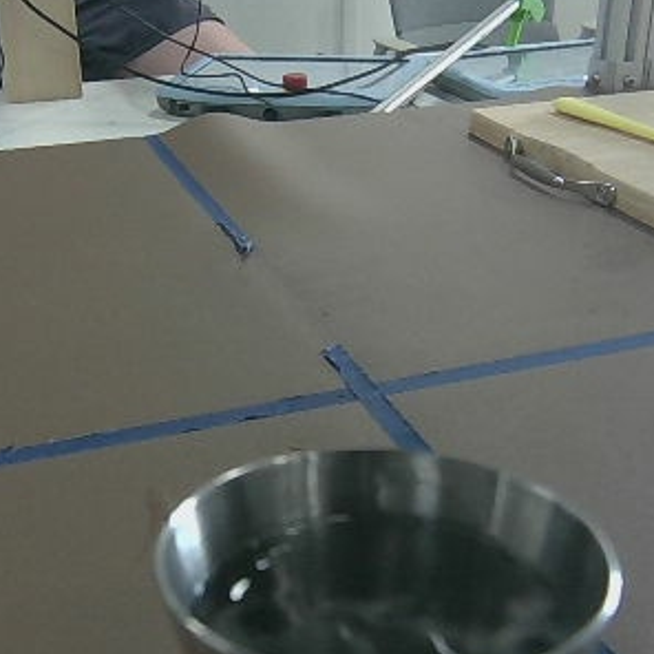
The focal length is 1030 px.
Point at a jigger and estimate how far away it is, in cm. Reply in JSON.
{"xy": [394, 615], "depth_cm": 20.7}
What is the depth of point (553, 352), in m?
0.42
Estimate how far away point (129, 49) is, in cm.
156.8
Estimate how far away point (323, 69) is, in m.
1.29
